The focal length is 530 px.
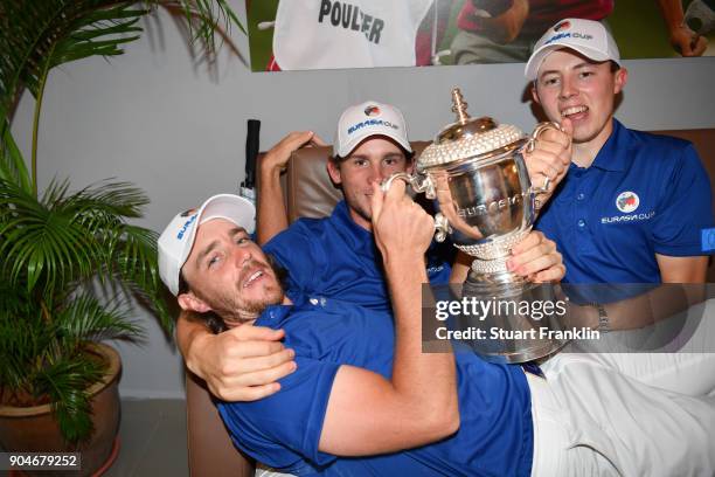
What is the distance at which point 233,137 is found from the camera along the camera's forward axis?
2.19 metres

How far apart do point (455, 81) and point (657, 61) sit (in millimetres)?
815

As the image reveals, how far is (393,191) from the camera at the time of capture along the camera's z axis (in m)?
0.96

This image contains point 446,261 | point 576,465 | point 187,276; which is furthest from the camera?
point 446,261

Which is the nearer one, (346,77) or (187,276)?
(187,276)

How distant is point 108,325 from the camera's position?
6.41 feet

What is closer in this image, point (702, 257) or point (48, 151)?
point (702, 257)

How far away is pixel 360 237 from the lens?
5.74 ft

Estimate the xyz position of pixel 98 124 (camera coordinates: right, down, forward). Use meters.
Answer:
(-1.06, -0.47, 2.17)

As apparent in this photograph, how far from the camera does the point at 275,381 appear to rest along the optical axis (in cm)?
108

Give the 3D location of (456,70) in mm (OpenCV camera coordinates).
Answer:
(393, -667, 2102)

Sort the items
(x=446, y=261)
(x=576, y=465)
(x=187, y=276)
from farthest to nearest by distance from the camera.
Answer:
(x=446, y=261) > (x=187, y=276) > (x=576, y=465)

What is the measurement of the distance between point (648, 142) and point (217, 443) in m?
1.51

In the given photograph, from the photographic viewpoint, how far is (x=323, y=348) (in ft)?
4.01

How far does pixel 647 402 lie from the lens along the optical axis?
123 centimetres

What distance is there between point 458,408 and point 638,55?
1712 millimetres

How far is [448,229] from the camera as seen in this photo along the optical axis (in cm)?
108

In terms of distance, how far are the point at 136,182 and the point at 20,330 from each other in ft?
2.56

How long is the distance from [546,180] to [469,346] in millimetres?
431

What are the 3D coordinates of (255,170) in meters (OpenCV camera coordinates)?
(-0.38, -0.25, 1.95)

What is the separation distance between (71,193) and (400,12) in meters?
1.55

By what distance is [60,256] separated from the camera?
143 centimetres

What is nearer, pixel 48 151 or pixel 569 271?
pixel 569 271
